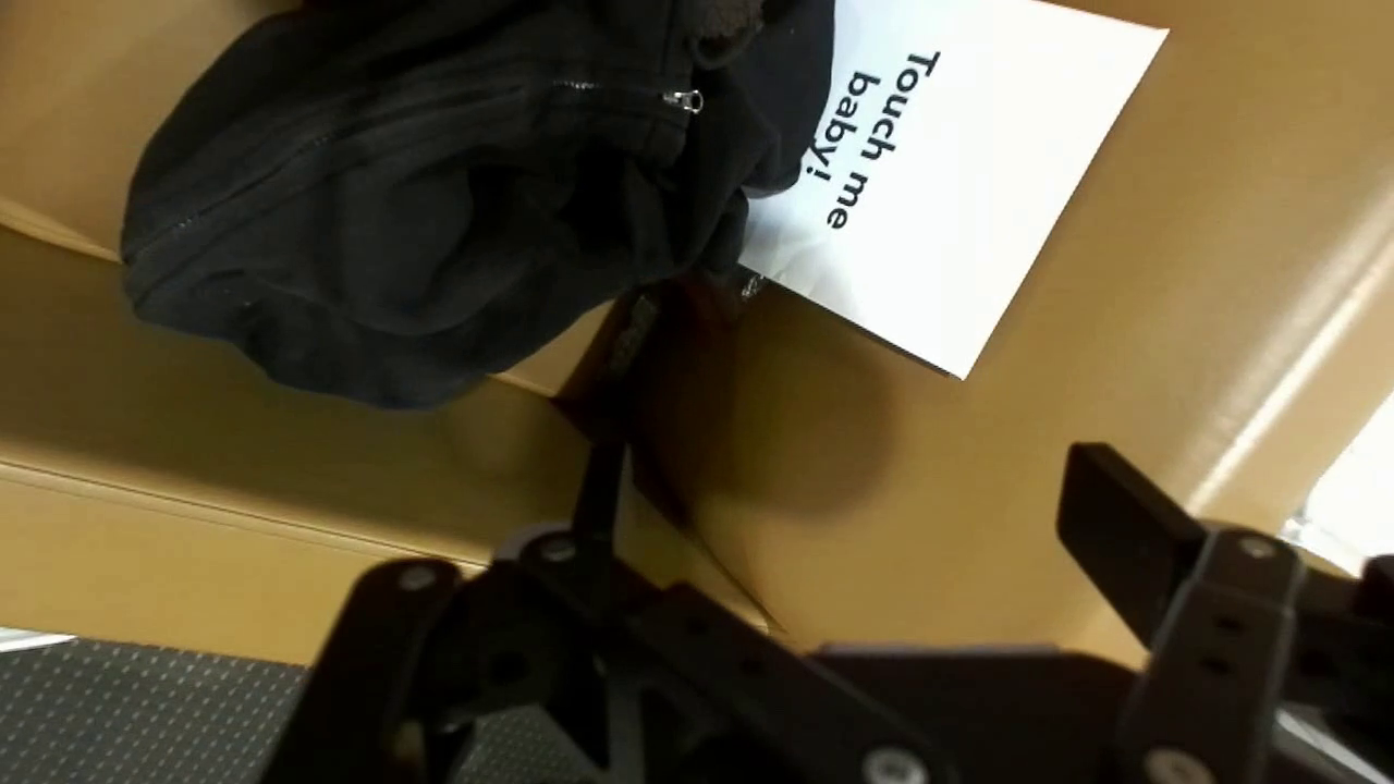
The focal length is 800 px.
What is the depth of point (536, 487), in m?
0.58
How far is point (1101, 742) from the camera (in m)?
0.08
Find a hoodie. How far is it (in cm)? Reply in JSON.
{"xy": [436, 208], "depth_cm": 40.1}
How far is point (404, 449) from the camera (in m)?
0.54
